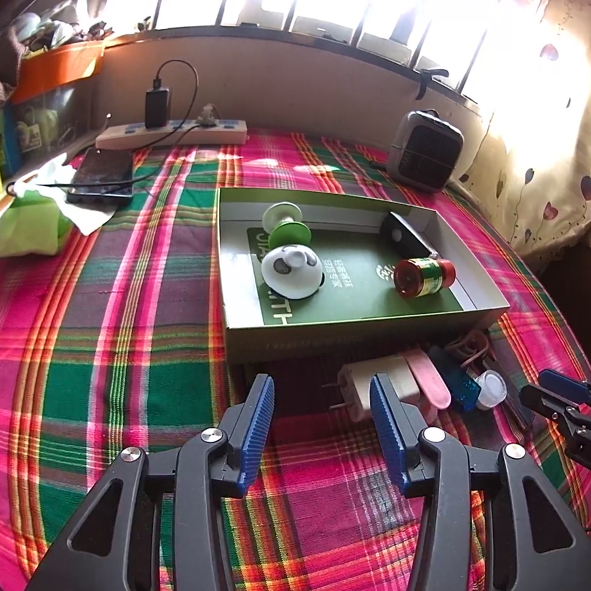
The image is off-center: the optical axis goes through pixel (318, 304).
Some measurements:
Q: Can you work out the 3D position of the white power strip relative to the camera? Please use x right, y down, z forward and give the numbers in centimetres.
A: (-28.2, -26.0, 29.1)
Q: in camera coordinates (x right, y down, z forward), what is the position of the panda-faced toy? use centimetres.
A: (-1.9, -2.8, 18.7)
